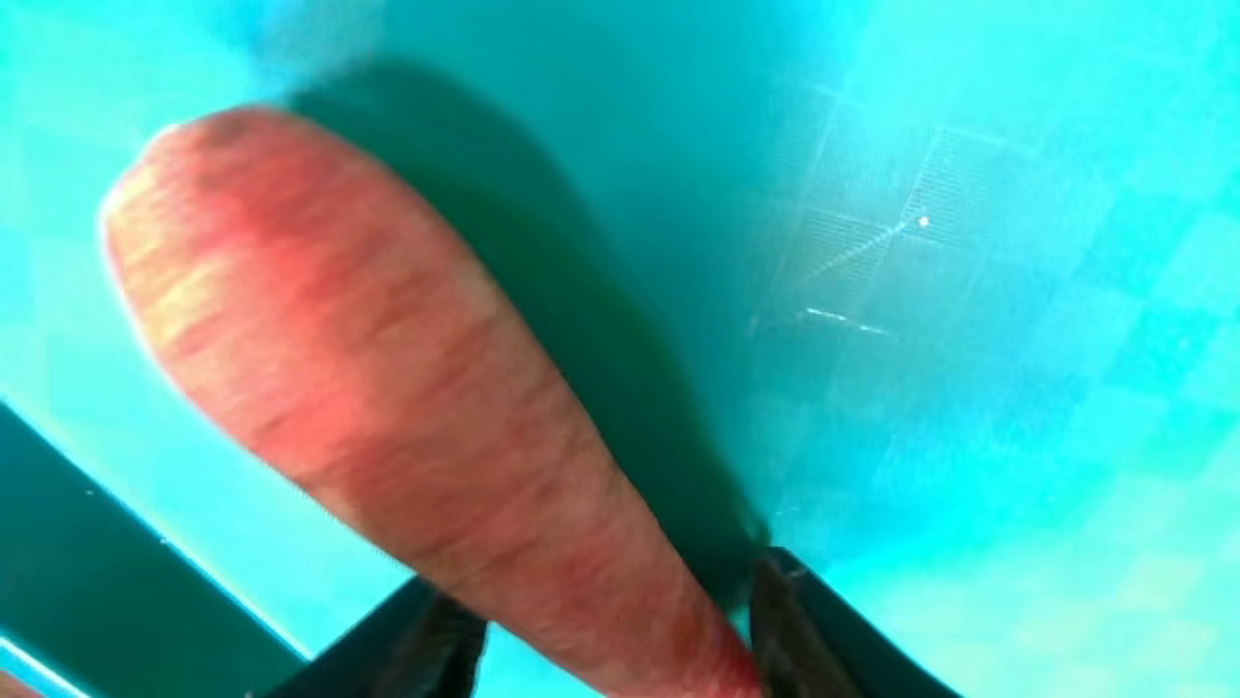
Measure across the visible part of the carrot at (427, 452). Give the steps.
Physical size ≈ 2.7 cm
Opposite edges: (356, 533), (531, 335)
Size in the image = √((531 − 356)² + (533 − 335)²) = 264 px
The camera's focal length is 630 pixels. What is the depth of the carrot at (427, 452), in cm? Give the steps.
Depth = focal length × physical size / size in the image = 630 × 2.7 / 264 = 6.4 cm
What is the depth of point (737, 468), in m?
0.091
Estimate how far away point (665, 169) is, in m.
0.073
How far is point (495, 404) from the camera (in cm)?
6.5
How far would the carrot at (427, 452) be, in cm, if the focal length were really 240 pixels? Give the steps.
Depth = focal length × physical size / size in the image = 240 × 2.7 / 264 = 2.5 cm
